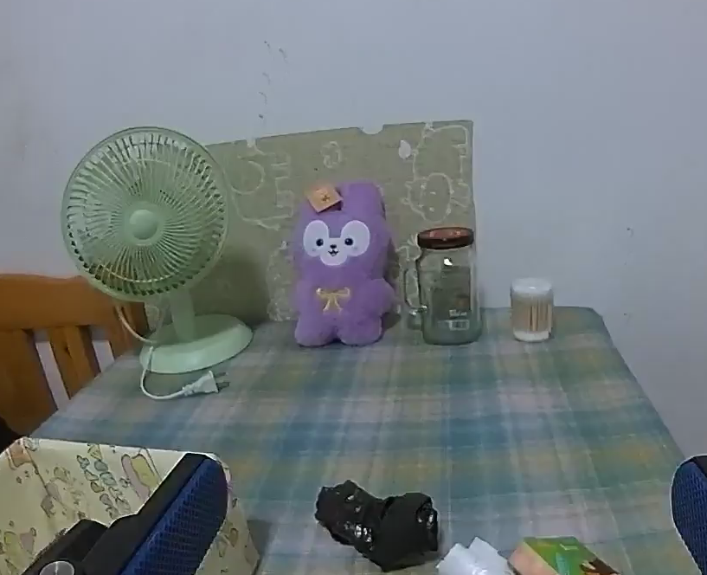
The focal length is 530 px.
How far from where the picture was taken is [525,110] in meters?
0.682

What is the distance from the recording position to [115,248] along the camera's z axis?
0.600 m

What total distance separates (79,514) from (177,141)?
0.416 metres

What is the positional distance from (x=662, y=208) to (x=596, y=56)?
0.801 ft

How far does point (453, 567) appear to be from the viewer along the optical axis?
303mm

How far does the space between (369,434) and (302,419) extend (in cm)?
8.1

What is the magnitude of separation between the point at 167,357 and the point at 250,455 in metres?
0.278

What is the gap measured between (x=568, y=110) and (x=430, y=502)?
571 millimetres

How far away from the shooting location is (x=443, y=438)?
478mm

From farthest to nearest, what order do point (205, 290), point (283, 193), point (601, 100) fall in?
point (205, 290)
point (283, 193)
point (601, 100)

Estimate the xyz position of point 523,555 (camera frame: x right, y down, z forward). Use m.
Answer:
(0.097, 0.161, 0.278)

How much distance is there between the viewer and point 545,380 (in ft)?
1.811

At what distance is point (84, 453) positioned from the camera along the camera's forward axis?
0.345 metres

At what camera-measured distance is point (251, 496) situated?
16.91 inches

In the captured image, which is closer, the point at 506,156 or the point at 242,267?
the point at 506,156

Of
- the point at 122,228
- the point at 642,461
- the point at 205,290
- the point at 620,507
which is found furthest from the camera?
the point at 205,290

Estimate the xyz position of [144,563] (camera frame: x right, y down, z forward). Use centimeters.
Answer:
(-3.7, 4.5, 7.6)

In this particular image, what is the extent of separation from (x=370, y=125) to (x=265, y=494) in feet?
1.668

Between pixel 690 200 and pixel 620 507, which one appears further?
pixel 690 200

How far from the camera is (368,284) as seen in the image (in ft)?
2.297

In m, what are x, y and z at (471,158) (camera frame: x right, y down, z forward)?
(0.160, -0.182, 0.717)

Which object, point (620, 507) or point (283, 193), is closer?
point (620, 507)

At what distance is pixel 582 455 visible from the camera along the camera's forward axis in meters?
0.415
